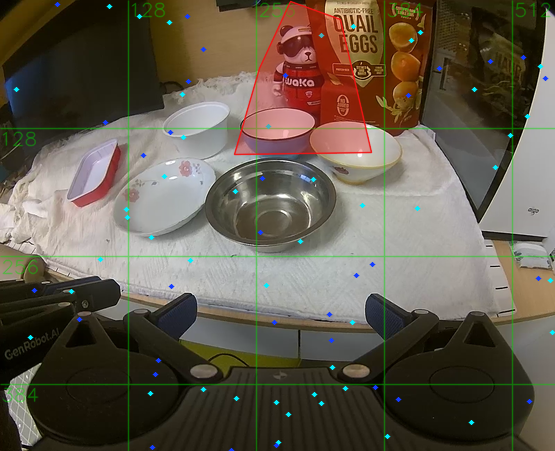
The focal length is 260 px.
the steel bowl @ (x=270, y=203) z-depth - 40 centimeters
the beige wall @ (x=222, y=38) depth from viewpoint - 52 centimeters
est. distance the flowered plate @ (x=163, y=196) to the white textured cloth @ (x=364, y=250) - 35 centimeters
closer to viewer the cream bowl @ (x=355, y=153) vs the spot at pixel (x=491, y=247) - the spot at pixel (x=491, y=247)
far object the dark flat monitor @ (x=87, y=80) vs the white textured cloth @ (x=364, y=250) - the dark flat monitor
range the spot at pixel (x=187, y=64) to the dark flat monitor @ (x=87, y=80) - 30 centimeters
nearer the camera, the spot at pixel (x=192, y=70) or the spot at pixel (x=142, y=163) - the spot at pixel (x=142, y=163)
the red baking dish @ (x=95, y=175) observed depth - 49 centimeters
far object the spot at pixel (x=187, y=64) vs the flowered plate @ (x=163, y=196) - the spot at pixel (x=187, y=64)
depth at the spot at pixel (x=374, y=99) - 46 centimeters
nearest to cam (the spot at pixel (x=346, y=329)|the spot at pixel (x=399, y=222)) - the spot at pixel (x=346, y=329)
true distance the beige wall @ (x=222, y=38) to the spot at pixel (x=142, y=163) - 38 centimeters
